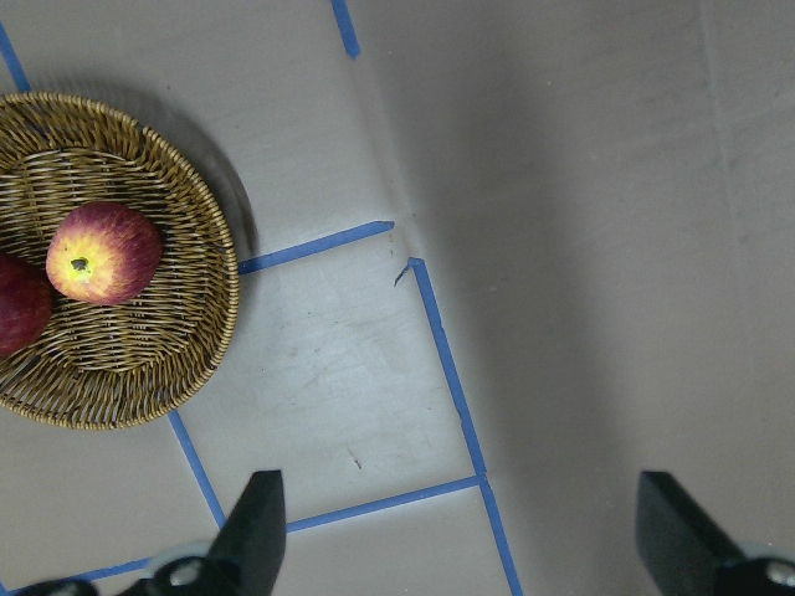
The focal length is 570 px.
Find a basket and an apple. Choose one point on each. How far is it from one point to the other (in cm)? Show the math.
Basket: at (108, 366), depth ~ 39.3 cm
Apple: at (106, 247), depth ~ 33.9 cm
Gap in the image plane ~ 8.1 cm
Depth gap = 39.3 - 33.9 = 5.4 cm
Distance = sqrt(gap in the image plane**2 + depth gap**2) = sqrt(8.1**2 + 5.4**2) = 9.7 cm
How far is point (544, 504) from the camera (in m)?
0.432
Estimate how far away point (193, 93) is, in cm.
35.6
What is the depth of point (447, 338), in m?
0.398
